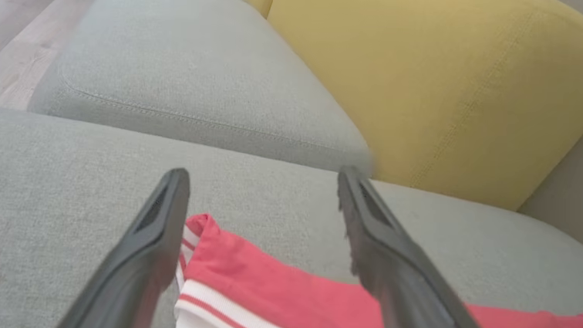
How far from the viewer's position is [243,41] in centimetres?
82.3

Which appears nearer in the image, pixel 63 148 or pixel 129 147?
pixel 63 148

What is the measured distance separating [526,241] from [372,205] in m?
0.53

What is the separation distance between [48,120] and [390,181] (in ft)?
1.90

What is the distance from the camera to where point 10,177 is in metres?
0.25

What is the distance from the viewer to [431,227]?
43.1cm

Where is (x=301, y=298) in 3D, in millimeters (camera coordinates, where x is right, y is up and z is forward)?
(6, -80, 230)

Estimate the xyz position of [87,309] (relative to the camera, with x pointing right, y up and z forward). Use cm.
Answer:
(-3.5, -2.5, 6.3)

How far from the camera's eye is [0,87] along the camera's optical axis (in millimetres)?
943

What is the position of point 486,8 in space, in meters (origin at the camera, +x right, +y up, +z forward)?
(0.319, 0.256, 0.626)

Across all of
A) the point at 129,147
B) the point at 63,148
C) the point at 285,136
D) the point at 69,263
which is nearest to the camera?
the point at 69,263

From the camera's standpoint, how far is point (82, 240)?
0.750ft

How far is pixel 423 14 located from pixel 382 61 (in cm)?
12.0

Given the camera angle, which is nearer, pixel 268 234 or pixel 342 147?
pixel 268 234

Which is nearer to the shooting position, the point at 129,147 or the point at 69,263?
the point at 69,263

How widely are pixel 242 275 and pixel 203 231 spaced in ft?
0.11

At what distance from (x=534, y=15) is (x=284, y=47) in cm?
58.6

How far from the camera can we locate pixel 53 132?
0.32 m

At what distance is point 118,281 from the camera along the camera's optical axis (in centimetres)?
6.9

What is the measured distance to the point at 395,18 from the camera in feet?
2.59

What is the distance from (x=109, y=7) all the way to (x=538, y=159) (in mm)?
894

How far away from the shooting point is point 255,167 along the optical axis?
398 millimetres

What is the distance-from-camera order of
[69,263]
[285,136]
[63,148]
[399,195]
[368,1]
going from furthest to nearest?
1. [368,1]
2. [285,136]
3. [399,195]
4. [63,148]
5. [69,263]
